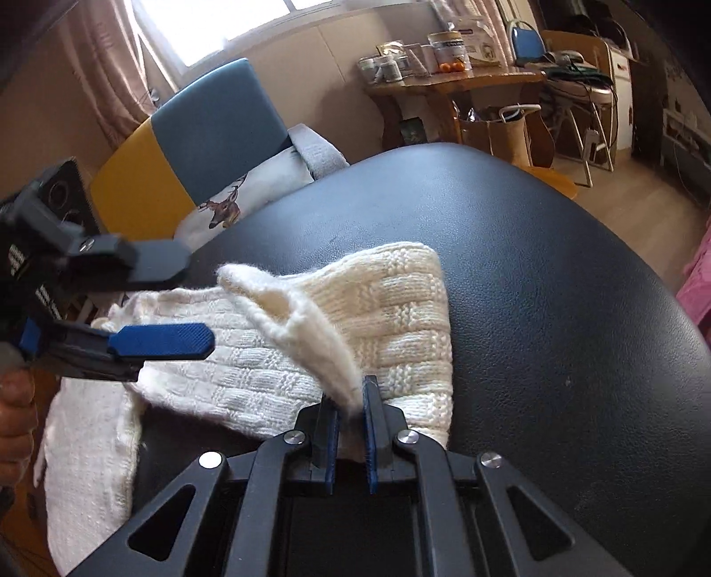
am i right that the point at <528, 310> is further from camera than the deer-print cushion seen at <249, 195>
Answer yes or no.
No.
